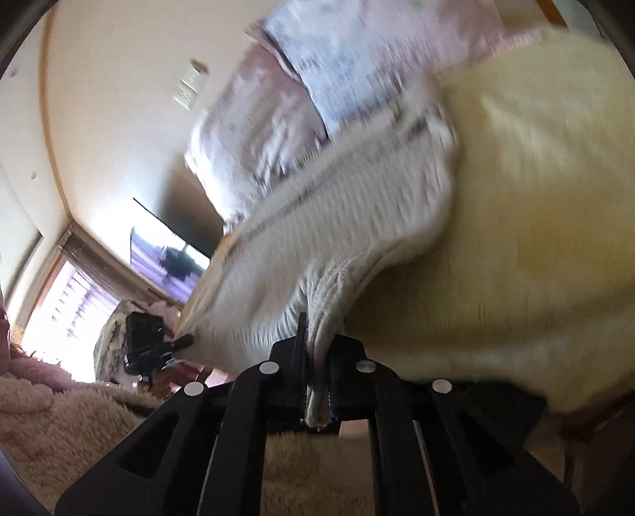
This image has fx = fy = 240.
(1) How much farther from the viewer is the point at 106,254 than the point at 331,112?
(A) 1277mm
(B) 440mm
(C) 749mm
(D) 2177mm
Solution: D
(2) In the actual world, the point at 347,66 is how far from the point at 478,333?
(A) 278mm
(B) 450mm
Solution: B
(3) Tell me the distance from the camera to the point at 478,333.
(A) 40mm
(B) 19mm
(C) 86mm
Solution: C
(4) How far is the point at 229,174 from where the picture was taken?
(A) 141mm
(B) 299mm
(C) 632mm
Solution: C
(5) I'm trying to figure out if the point at 370,83 or the point at 235,158 is closer to the camera. Which?
(A) the point at 235,158
(B) the point at 370,83
Solution: B
(6) Report the point-to-point distance between the point at 331,112 and the point at 229,174.
(A) 86mm
(B) 349mm
(C) 173mm
(D) 703mm
Solution: B
